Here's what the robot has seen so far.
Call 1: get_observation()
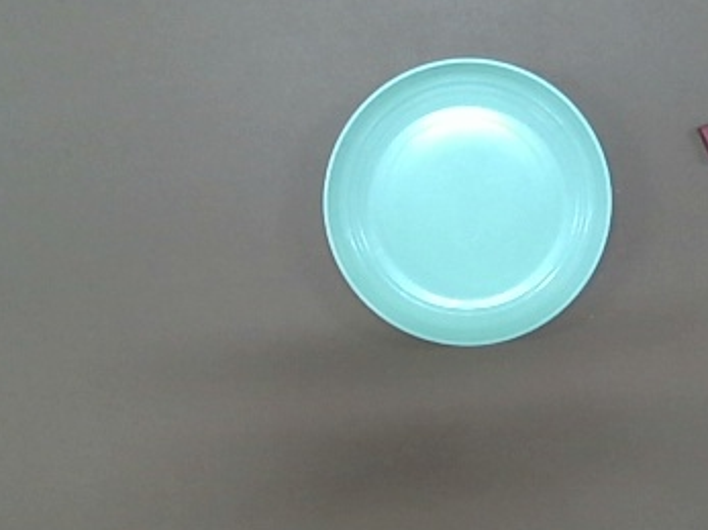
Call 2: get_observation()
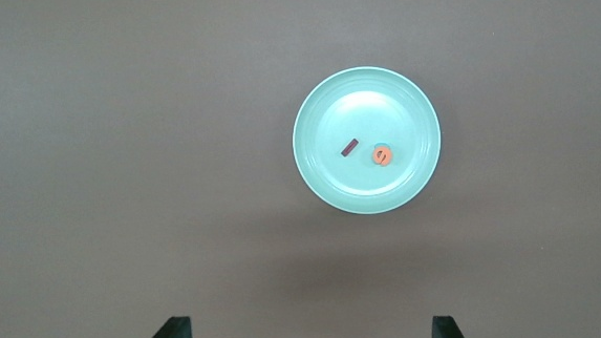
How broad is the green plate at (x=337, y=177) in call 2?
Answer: It measures about 19.8cm.
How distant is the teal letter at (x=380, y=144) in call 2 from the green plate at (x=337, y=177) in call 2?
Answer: Straight line: 7.5cm.
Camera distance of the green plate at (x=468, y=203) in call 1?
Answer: It's roughly 55.9cm from the lens.
